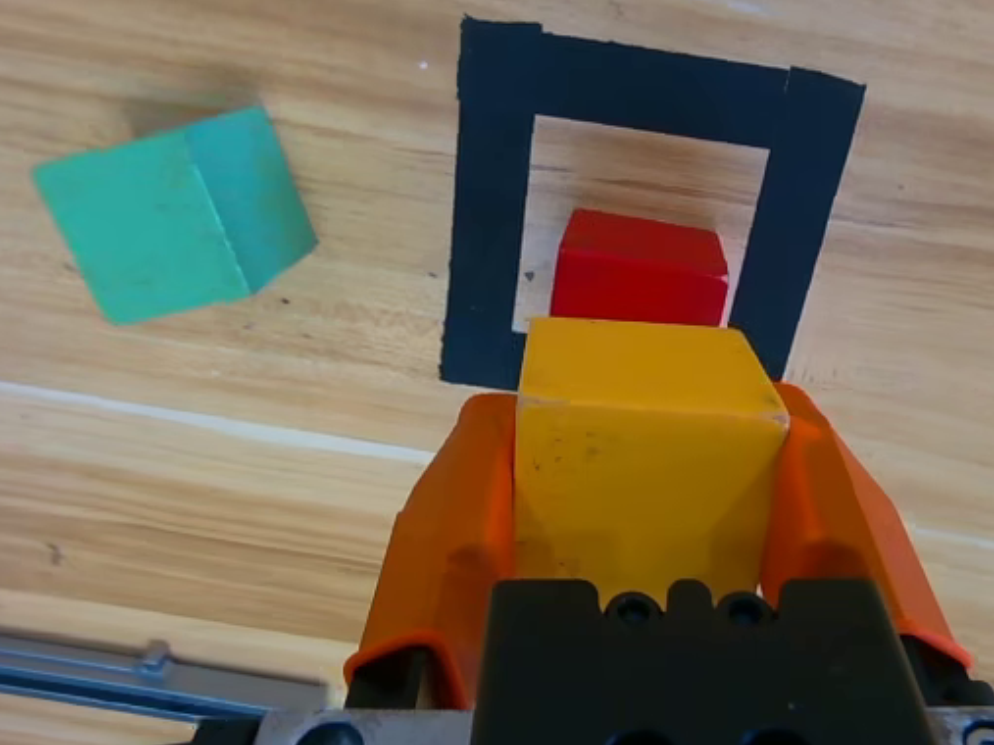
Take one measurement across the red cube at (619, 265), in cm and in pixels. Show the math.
Actual size ≈ 3.9 cm
Edges: (556, 261), (729, 272)
Size in the image = √((729 - 556)² + (272 - 261)²) = 173 px
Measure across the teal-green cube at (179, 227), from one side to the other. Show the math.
Actual size ≈ 4.0 cm
Edges: (155, 136), (201, 306)
Size in the image = √((201 - 155)² + (306 - 136)²) = 176 px
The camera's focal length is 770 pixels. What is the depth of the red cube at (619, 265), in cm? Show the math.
Distance from the camera = focal length · actual size / size in the image = 770 · 3.9 / 173 = 17.4 cm
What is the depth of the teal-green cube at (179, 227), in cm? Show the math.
Distance from the camera = focal length · actual size / size in the image = 770 · 4.0 / 176 = 17.5 cm
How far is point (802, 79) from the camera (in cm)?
19.2
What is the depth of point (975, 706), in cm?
8.0
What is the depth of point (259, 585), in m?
0.278
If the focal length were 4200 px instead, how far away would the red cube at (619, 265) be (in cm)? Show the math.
Distance from the camera = focal length · actual size / size in the image = 4200 · 3.9 / 173 = 94.7 cm
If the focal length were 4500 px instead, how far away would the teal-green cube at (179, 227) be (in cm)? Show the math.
Distance from the camera = focal length · actual size / size in the image = 4500 · 4.0 / 176 = 102.3 cm
